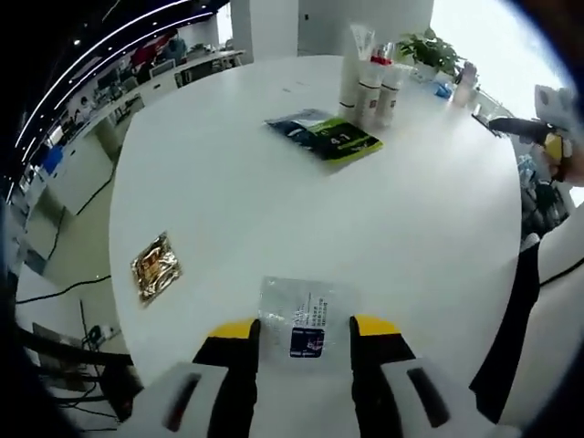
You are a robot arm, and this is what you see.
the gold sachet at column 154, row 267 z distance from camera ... 16.2 cm
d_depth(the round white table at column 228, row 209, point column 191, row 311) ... 5.5 cm
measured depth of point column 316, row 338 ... 13.2 cm
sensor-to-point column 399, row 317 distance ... 14.1 cm
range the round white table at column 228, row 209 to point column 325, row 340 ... 16.0 cm
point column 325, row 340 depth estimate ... 13.1 cm
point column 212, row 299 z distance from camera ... 15.0 cm
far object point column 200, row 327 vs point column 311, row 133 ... point column 311, row 133
